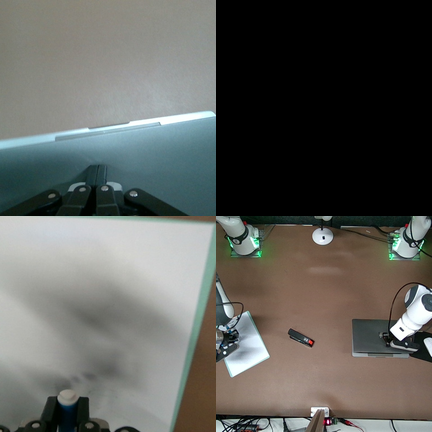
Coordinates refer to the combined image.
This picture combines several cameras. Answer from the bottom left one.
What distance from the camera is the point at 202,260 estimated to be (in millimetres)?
196

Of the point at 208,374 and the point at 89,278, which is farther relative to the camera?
the point at 208,374

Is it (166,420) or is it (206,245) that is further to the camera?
(166,420)

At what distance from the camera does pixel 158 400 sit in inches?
8.82

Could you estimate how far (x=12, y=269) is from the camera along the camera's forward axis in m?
0.197

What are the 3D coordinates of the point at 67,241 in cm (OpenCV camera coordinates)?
(-3.6, -7.4, 19.2)

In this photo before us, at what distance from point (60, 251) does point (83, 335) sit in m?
0.082

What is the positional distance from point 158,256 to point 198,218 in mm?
43

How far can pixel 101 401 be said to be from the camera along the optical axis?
0.225 metres

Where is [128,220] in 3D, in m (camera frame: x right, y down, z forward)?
(0.017, -0.089, 0.189)

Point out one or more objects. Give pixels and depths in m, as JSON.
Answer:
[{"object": "blue marker", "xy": [67, 431], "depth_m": 0.146}]

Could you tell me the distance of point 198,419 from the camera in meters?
0.229

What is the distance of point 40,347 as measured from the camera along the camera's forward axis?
0.698 ft

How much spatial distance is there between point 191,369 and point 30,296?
174 millimetres

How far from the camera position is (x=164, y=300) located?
203 millimetres

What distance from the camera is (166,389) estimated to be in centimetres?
22.1

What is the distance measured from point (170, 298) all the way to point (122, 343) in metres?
0.061
